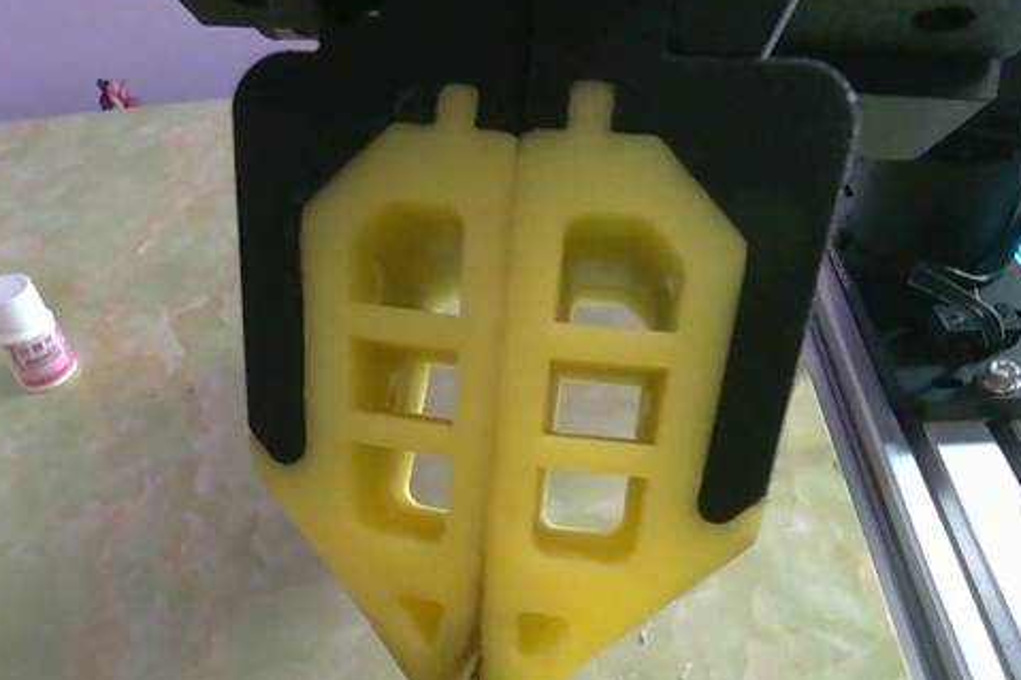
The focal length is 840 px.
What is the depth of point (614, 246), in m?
0.078
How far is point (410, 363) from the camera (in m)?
0.091
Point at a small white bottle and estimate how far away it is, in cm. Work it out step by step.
Pixel: (43, 361)
Edges: (0, 347), (53, 316)
Size in the image = sqrt((53 - 0)**2 + (347 - 316)**2) = 61 px
Physical size ~ 2.7 cm
Distance = focal length * physical size / size in the image = 840 * 2.7 / 61 = 37.2 cm
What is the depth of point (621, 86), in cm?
6.8
